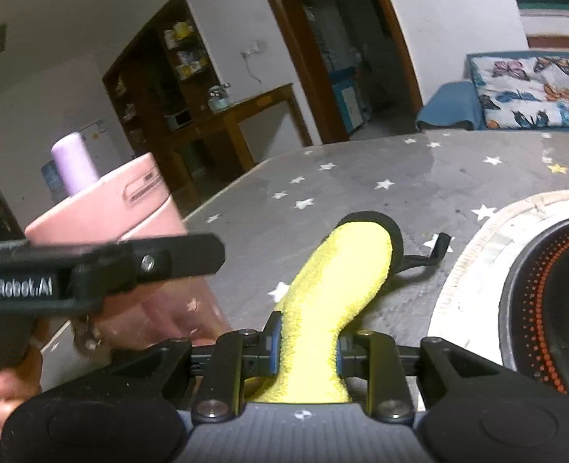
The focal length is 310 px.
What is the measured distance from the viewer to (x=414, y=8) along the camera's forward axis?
4.561ft

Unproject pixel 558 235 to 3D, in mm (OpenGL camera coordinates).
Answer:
(218, 0, -174)

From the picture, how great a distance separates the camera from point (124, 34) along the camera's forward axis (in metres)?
2.783

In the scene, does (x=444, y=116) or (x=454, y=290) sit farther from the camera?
(x=444, y=116)

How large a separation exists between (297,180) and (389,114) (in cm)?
340.0

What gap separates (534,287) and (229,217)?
15.18 inches

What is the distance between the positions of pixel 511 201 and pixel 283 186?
0.325 m

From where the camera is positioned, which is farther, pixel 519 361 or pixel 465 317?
pixel 465 317

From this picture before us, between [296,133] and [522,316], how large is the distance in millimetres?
2478

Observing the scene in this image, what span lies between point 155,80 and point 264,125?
217.1 cm

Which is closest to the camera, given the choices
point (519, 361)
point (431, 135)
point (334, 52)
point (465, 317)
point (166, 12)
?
point (519, 361)

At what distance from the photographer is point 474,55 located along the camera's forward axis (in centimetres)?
128.4

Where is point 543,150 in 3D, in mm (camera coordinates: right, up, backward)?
(326, 109, -281)

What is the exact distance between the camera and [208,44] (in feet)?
7.801

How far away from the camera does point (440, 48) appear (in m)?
1.468

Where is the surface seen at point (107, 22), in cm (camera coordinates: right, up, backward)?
(-231.0, 267.8, -277.4)

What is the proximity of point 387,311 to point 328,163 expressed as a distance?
0.339 m

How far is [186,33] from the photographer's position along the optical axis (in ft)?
8.042

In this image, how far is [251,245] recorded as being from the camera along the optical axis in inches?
13.58

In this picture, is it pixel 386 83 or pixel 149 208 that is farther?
pixel 386 83

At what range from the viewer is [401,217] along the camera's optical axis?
277 millimetres

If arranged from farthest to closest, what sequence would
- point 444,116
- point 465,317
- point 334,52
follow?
1. point 334,52
2. point 444,116
3. point 465,317

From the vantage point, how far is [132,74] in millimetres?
3320
